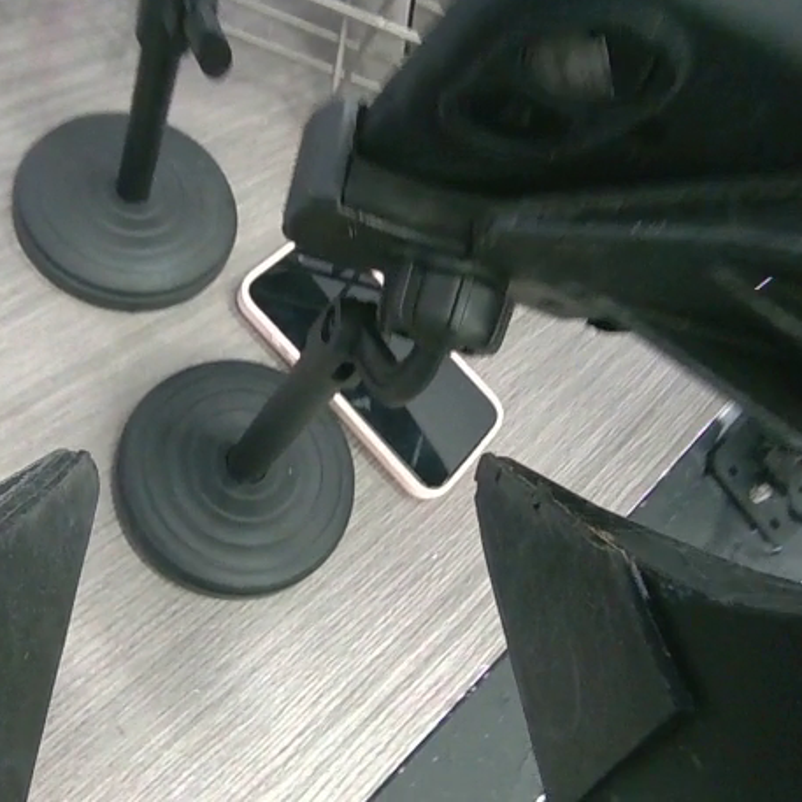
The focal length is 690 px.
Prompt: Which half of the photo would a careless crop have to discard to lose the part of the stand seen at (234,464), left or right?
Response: left

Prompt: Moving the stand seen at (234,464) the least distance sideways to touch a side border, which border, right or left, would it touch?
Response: left

